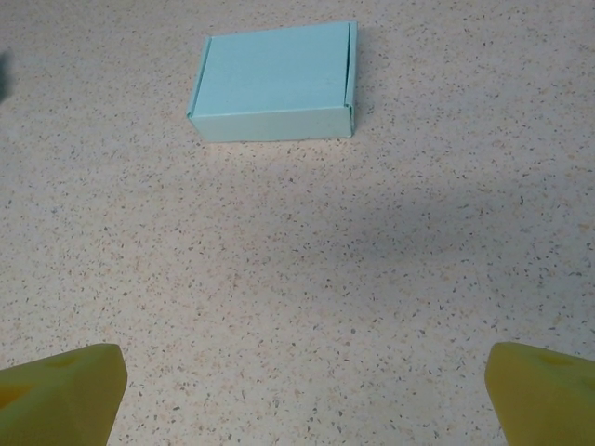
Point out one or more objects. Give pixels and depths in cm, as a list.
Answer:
- folded box [274,79]: 33.2 cm

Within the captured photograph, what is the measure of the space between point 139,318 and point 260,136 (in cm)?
19.8

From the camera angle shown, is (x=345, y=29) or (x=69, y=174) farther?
(x=69, y=174)

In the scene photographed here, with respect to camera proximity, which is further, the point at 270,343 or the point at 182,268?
the point at 182,268

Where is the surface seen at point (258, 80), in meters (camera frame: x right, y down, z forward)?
(-0.037, -0.135, 0.335)

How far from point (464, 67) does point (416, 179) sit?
0.432ft

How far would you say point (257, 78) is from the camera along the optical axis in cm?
33.6

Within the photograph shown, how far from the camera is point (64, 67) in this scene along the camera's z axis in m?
0.468

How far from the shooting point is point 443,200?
0.985ft

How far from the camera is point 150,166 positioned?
0.375m

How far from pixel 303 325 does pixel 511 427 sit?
0.208m

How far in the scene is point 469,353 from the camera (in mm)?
254

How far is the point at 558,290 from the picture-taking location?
25.8cm

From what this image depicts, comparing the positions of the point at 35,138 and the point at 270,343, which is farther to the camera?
the point at 35,138

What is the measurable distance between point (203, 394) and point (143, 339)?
7.1cm

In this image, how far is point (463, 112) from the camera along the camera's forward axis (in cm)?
32.8

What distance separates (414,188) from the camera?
30.9 centimetres

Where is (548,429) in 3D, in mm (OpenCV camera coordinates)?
(49, 40, 72)
